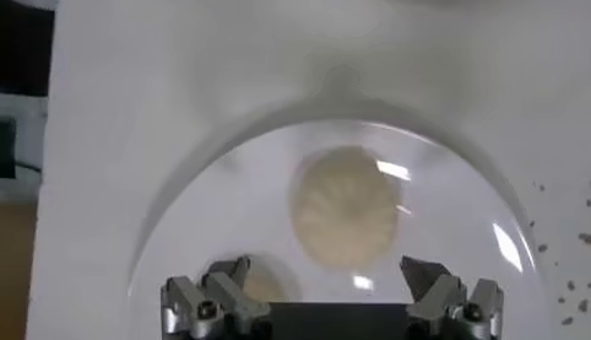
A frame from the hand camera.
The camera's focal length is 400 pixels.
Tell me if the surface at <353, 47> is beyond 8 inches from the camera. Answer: Yes.
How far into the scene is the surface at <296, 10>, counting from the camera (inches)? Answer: About 12.5 inches.
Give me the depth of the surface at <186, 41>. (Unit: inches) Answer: About 12.4 inches.
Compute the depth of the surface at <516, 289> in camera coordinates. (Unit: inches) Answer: About 12.3 inches.
